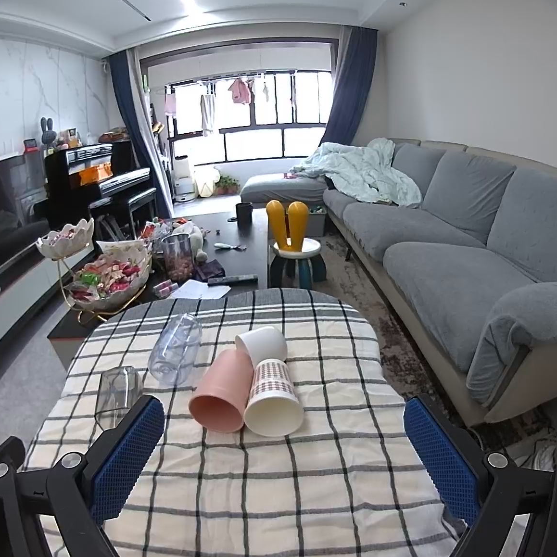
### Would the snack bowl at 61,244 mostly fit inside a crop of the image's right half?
No.

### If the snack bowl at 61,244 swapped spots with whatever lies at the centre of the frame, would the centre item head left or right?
Left.

